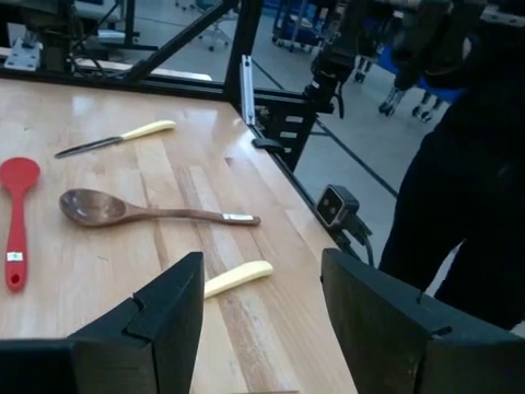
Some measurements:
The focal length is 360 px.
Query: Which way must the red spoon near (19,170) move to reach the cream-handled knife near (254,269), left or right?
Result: Right
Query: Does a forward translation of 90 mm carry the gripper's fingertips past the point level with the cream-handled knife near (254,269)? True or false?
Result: False
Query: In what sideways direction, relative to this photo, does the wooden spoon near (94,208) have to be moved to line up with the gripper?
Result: Right
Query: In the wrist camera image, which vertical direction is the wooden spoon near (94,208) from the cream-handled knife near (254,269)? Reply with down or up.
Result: Up
